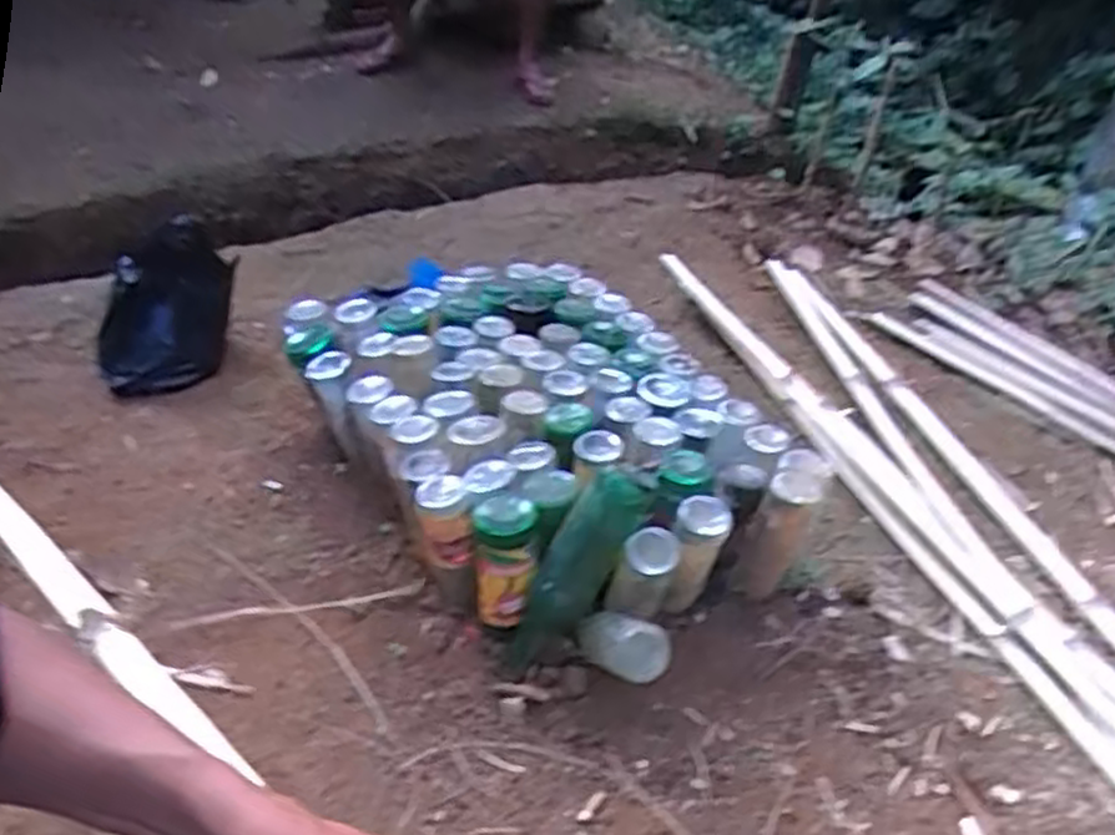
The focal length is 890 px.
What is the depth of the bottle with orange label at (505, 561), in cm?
101.0
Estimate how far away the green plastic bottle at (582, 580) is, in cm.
101.0
